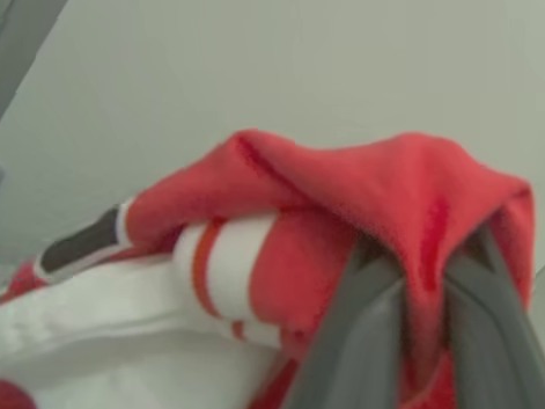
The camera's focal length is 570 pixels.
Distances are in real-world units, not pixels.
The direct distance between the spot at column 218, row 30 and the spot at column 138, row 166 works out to 19.5 centimeters.
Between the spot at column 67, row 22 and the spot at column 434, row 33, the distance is 39.0 centimeters.
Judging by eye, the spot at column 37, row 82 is 61.1 centimeters from the camera.
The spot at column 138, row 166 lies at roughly 70.8 centimeters from the camera.
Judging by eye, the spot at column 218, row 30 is 60.2 centimeters from the camera.
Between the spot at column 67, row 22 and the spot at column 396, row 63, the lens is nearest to the spot at column 67, row 22.
